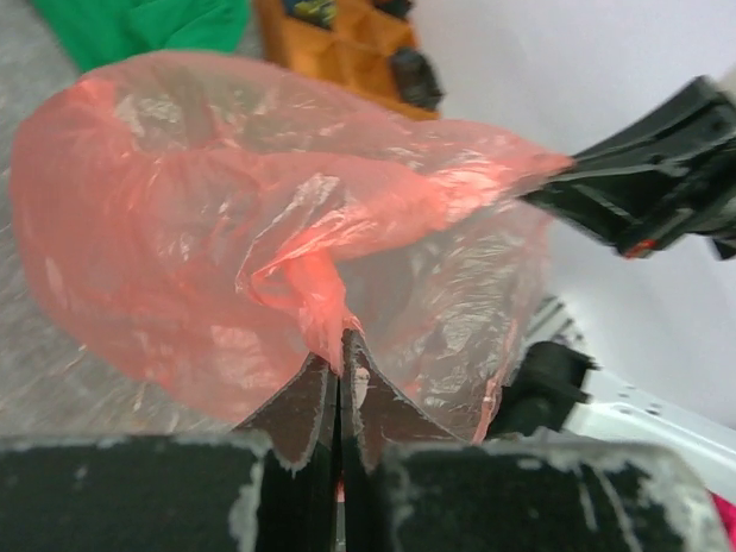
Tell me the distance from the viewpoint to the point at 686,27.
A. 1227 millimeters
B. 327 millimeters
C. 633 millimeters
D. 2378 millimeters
C. 633 millimeters
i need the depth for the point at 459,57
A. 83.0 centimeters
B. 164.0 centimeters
A. 83.0 centimeters
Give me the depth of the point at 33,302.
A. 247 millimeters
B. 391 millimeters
B. 391 millimeters
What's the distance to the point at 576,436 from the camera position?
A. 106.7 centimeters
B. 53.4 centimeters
B. 53.4 centimeters
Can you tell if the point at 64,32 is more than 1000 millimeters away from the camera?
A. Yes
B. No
B. No
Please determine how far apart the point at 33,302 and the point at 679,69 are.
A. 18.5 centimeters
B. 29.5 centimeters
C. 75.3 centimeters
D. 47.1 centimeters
C. 75.3 centimeters
